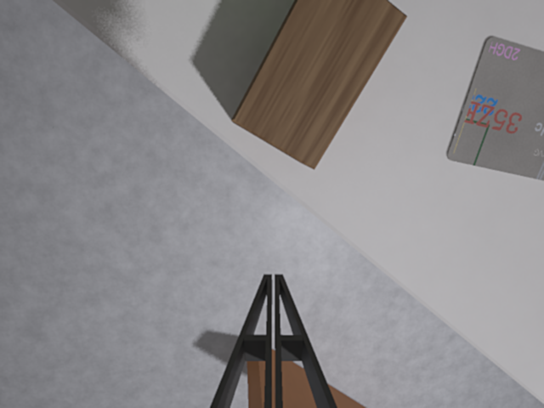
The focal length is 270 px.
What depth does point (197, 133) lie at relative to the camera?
94.5 centimetres

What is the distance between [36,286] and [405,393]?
5.540 ft

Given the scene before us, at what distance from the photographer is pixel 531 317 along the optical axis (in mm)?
162

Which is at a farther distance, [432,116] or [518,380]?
[518,380]

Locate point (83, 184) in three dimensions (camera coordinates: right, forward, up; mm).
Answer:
(-648, 945, 69)

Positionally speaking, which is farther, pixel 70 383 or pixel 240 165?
pixel 70 383

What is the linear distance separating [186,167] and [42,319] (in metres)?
0.815

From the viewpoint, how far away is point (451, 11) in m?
0.115

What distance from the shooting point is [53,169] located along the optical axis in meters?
0.923

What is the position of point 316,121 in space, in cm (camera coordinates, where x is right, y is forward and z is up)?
(1.5, 9.5, 2.9)

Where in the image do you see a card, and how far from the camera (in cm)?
[503,112], 12.8 cm

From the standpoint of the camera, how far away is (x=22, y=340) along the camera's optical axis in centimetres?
106.4

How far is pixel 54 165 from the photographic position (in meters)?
0.920

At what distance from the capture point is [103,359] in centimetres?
112.3

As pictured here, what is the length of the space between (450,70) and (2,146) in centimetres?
123.0

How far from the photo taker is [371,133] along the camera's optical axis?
0.408ft

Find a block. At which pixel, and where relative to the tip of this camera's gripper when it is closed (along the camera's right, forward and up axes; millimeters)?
(316, 73), offset (14, -10, 72)

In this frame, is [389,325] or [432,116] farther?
[389,325]

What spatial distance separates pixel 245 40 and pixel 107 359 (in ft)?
4.596
